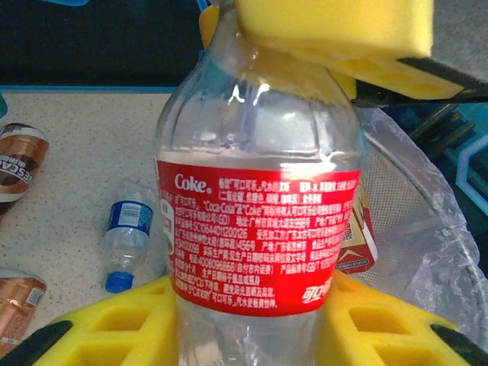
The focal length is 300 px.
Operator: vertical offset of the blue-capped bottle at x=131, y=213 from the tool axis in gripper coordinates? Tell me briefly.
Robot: Go 14.1 centimetres down.
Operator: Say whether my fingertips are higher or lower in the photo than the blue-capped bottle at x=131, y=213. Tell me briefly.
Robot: The fingertips are lower in the photo.
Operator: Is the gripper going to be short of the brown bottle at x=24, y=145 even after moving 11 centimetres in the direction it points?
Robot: yes
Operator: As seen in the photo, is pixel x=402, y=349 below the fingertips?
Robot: Yes.
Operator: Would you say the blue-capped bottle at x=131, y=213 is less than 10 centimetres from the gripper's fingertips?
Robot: no
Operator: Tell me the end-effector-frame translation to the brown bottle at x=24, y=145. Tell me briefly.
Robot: Move 28.4 centimetres left, 5.4 centimetres down and 28.0 centimetres forward.
